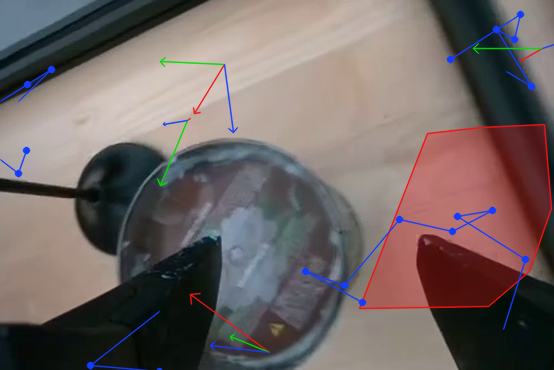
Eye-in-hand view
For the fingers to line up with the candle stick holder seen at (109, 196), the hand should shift 11.1 cm to the left.
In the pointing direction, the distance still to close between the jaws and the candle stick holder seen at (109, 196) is 9.9 cm.
